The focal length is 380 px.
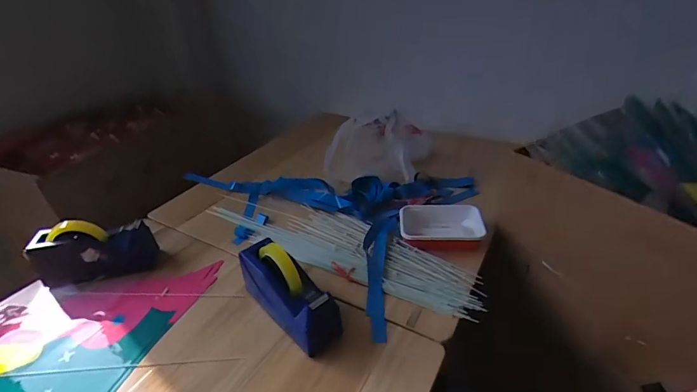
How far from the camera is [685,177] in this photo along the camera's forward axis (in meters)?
0.603

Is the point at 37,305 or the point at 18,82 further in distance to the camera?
the point at 18,82

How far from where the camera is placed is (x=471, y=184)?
100.4cm

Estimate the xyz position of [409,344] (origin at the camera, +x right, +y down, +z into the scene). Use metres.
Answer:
(0.098, 0.237, 0.602)

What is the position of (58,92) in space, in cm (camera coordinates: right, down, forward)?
(-84.8, -30.1, 109.7)

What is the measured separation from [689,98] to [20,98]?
1.626 m

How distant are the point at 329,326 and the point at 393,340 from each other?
0.113m

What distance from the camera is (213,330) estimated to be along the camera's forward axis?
0.645 m

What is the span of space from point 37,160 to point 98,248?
0.687m

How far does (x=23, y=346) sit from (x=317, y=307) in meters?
0.519

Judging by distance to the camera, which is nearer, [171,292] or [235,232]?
[171,292]

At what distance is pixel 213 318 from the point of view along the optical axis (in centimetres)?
67.2

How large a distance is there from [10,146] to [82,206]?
34.8 cm

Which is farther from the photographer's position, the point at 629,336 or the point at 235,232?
the point at 235,232

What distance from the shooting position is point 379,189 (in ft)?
3.117

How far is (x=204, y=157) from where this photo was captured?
6.457 feet

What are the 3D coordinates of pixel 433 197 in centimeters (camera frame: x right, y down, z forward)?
(21.0, 0.4, 93.1)

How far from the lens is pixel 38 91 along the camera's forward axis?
3.527 feet

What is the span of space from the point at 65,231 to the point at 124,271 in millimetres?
131

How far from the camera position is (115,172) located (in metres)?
1.164

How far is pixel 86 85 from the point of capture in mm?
1124

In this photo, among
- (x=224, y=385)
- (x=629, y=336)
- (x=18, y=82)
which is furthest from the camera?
(x=18, y=82)

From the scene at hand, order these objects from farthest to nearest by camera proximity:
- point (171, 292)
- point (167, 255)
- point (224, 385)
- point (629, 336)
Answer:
point (167, 255) > point (171, 292) > point (629, 336) > point (224, 385)
